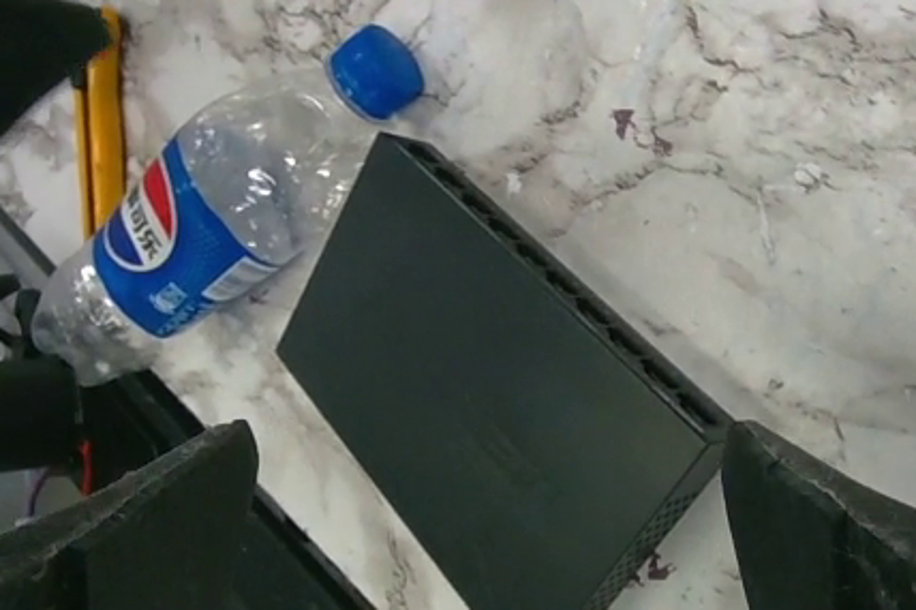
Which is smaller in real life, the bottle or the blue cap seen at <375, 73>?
The blue cap

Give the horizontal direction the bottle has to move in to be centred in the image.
Right

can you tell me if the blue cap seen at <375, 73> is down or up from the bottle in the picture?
Up

